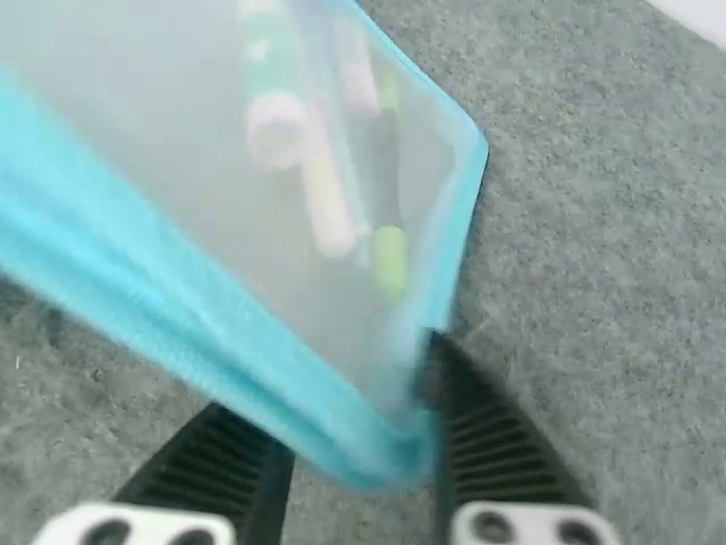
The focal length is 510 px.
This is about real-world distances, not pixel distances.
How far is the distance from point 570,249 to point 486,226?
0.045 meters

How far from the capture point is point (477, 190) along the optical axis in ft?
0.779

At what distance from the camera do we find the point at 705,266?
26.7 centimetres

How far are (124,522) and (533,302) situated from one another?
0.195 metres

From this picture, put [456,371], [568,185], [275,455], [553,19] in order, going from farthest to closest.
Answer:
1. [553,19]
2. [568,185]
3. [456,371]
4. [275,455]

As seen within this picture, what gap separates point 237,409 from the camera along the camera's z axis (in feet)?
0.326

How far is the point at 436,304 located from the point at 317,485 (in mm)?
81

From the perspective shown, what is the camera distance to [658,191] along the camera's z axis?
0.907 feet

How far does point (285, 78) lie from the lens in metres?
0.229

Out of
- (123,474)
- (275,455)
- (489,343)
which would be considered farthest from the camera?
(489,343)

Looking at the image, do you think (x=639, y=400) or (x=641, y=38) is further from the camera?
(x=641, y=38)

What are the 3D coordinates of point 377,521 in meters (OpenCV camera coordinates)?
(0.001, 0.090, 0.186)

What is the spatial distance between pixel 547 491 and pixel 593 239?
0.196 metres

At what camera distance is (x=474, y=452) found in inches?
3.66

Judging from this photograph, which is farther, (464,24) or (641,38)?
(641,38)

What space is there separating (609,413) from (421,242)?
111mm

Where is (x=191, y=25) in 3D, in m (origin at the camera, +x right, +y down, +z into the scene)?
(-0.079, -0.107, 0.222)

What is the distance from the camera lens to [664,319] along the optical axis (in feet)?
0.815

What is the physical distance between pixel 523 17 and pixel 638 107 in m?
0.084

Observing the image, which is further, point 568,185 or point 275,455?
point 568,185

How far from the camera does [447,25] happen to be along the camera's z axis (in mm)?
277

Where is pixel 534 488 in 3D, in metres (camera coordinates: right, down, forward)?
(0.026, 0.035, 0.083)

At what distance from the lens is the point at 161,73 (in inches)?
8.22
